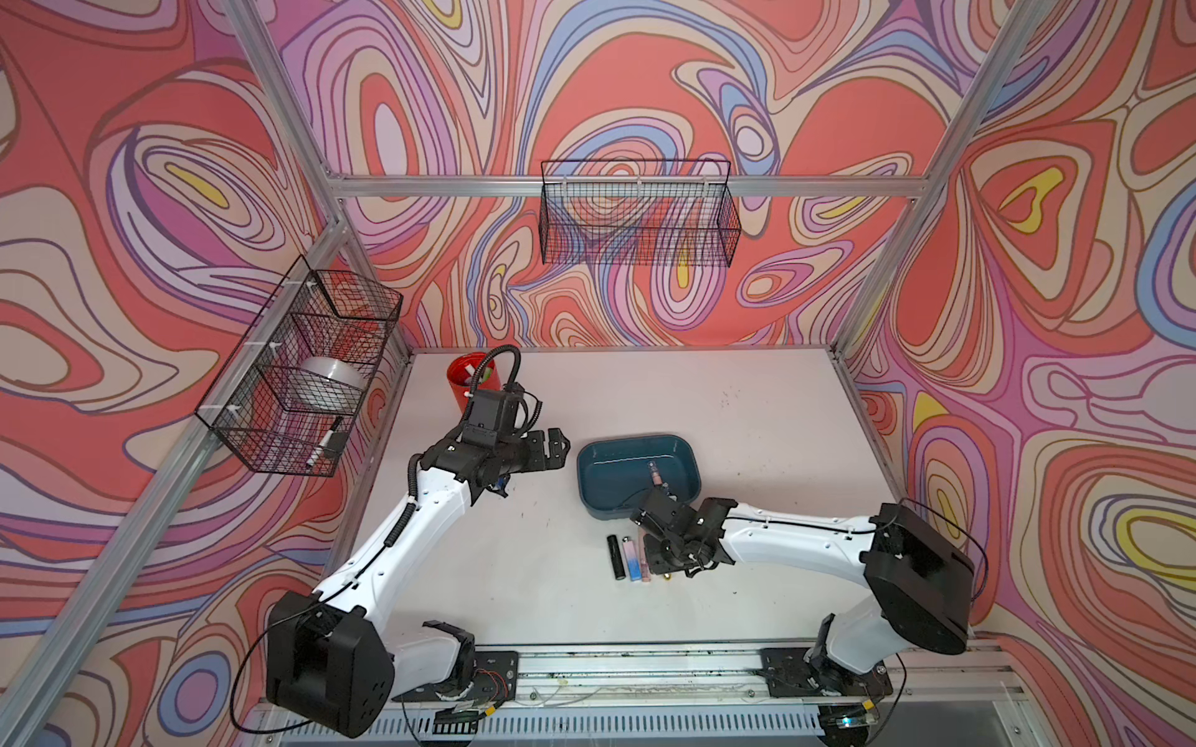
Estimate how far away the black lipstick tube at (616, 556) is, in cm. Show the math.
Edges: (610, 533), (622, 580)
True size ≈ 8.7 cm
Size in pixels = √((622 - 610)² + (580 - 533)²) = 49 px
Focal length ≈ 460 px
Distance from the camera = focal length × true size / size in pixels = 460 × 8.7 / 49 = 81.7 cm
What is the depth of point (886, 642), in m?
0.536
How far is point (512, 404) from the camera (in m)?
0.646
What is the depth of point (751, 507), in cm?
59.7
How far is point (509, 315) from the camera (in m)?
1.184
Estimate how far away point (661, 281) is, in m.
1.120
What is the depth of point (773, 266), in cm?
108.0
